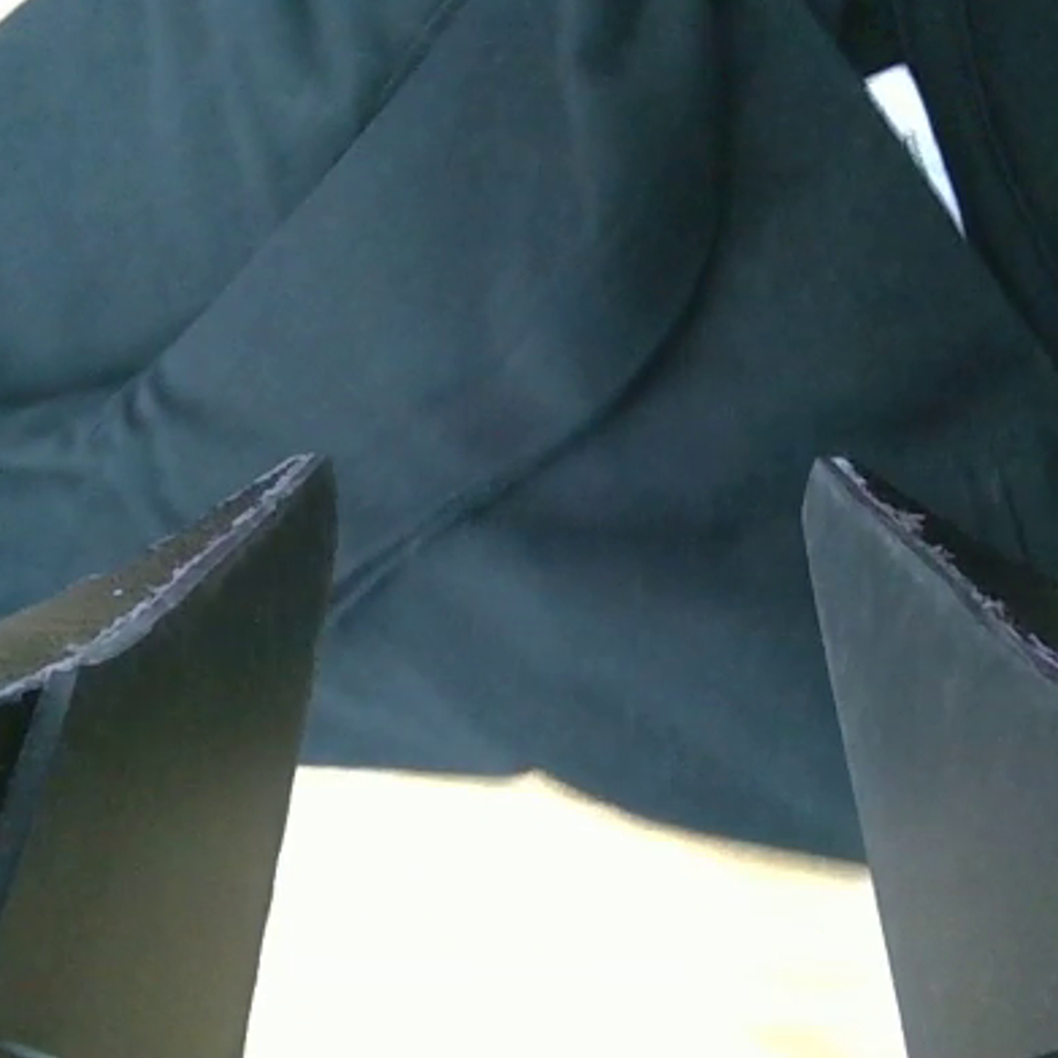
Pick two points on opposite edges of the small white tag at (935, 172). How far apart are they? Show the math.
Physical size ≈ 2.9 cm
Endpoints: (884, 71), (963, 228)
Size in pixels = √((963 − 884)² + (228 − 71)²) = 176 px
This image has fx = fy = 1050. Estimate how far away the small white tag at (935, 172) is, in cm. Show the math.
Distance = focal length × physical size ÷ size in pixels = 1050 × 2.9 ÷ 176 = 17.3 cm
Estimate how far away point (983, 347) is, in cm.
17.4
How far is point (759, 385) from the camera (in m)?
0.194
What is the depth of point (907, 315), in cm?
17.8
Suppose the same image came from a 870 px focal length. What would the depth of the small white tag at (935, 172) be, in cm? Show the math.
Distance = focal length × physical size ÷ size in pixels = 870 × 2.9 ÷ 176 = 14.3 cm
